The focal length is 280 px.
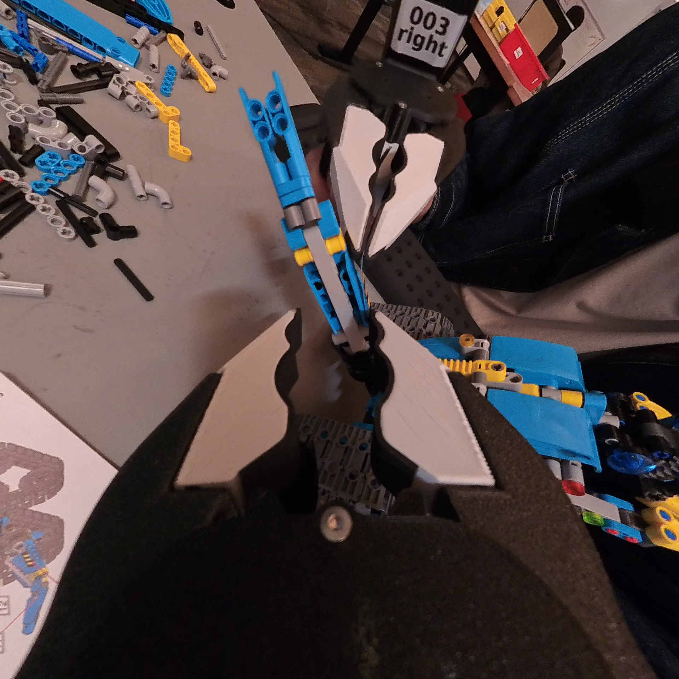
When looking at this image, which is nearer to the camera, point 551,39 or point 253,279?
point 253,279

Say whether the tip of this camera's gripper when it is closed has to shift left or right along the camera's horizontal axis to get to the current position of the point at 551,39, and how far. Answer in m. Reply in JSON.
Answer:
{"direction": "right", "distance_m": 1.778}

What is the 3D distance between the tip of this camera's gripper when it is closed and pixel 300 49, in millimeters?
2515

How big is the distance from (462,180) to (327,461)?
15.80 inches

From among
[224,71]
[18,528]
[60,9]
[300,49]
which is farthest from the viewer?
[300,49]

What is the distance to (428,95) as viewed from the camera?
18.5 centimetres

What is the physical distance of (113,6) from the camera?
0.781 ft

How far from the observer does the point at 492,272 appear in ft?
1.247

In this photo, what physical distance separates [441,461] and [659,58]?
42.6 cm

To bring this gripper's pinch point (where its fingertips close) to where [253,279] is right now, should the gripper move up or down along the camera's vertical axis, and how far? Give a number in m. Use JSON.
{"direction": "up", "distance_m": 0.035}

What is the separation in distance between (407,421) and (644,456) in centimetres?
13.2

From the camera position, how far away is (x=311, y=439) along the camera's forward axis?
0.566 feet

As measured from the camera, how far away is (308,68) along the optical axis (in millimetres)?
1815

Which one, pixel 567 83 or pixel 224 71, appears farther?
pixel 567 83

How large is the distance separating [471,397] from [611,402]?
124 mm

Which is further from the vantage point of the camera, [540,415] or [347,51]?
[347,51]

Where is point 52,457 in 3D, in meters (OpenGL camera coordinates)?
(-0.135, -0.055, -0.134)

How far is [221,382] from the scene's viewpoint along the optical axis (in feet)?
0.291

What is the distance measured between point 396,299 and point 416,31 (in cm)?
20.4

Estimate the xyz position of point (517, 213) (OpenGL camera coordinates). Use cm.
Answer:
(21.2, 15.0, -33.9)

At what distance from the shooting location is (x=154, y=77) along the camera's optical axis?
24.5 cm

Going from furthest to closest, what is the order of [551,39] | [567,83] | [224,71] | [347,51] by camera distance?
[551,39], [347,51], [567,83], [224,71]

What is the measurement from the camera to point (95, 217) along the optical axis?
181mm

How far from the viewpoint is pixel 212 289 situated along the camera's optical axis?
21.1cm

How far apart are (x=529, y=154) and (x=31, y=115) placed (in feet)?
1.488

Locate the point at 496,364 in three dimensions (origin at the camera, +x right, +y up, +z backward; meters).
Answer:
(0.081, -0.013, -0.147)

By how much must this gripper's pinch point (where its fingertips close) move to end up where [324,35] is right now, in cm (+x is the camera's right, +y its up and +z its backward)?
(-11.4, 224.0, -195.8)
